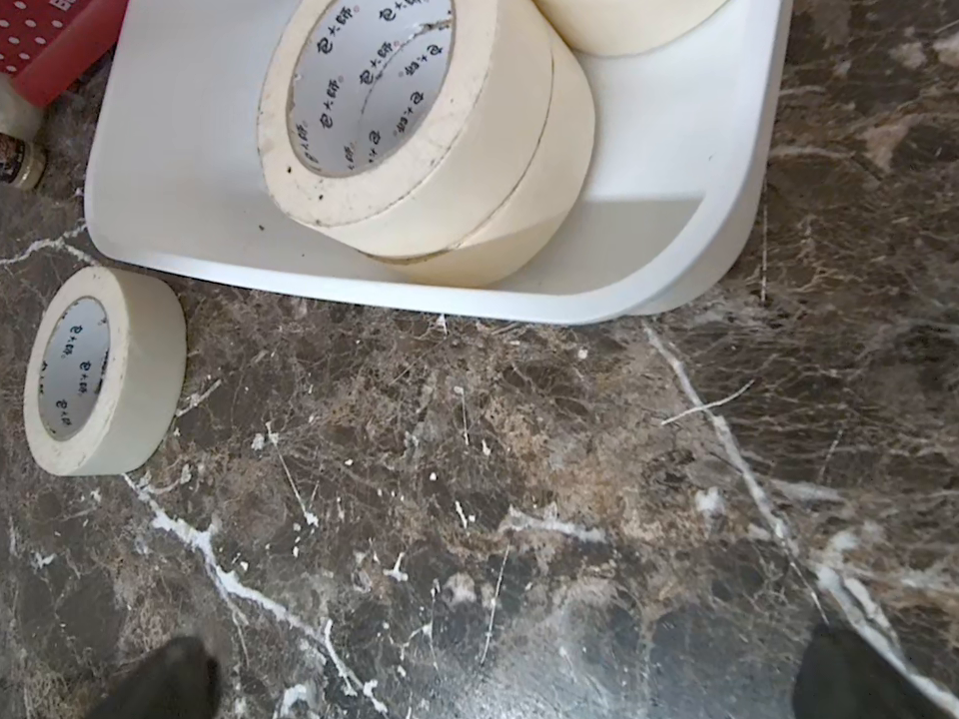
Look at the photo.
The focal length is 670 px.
Which side should I shove the art tape roll located at (111,337) from, right or left, so it slides out of the frame across the closer side edge? Answer: right
If the camera had to face away from the shallow white plastic box located at (185,212), which way would it rotate, right or left? Answer: right
For the slowest grab of the art tape roll located at (111,337), should the gripper parked at the right or left edge of the picture be used? Answer: right
Is the strip of image to the left of the shallow white plastic box located at (185,212) wider than the strip to its right? Answer: no
